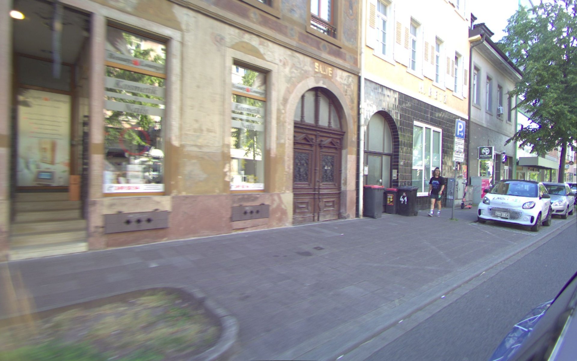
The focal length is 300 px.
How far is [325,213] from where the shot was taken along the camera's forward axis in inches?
353

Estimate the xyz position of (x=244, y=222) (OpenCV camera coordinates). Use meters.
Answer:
(-0.92, 0.99, 6.86)

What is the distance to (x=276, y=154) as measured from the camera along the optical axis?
746cm

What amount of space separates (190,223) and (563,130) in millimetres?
20567

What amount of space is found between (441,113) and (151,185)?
13087 millimetres

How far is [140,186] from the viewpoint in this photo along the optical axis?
5.62 meters

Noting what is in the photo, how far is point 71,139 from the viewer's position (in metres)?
9.53

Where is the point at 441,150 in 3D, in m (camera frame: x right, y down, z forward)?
(7.37, -1.19, 14.03)

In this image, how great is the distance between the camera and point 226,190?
6557mm

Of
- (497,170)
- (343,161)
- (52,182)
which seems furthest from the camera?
(497,170)

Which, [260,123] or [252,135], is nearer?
[260,123]

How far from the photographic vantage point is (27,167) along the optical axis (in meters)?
6.80

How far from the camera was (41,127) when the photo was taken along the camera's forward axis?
6946 mm

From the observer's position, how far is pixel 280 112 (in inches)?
297

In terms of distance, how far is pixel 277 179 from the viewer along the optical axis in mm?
7519

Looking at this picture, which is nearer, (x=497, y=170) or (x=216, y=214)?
(x=216, y=214)

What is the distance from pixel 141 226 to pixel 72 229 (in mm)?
1108

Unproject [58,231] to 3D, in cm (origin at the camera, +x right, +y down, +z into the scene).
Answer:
(-380, 88, 501)

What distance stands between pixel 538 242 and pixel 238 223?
24.7 feet

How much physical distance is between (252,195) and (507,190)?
8634mm

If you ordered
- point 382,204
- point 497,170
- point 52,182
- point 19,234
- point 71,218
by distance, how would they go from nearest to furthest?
point 19,234
point 71,218
point 52,182
point 382,204
point 497,170

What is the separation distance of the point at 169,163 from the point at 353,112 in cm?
610

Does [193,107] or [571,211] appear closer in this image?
[193,107]
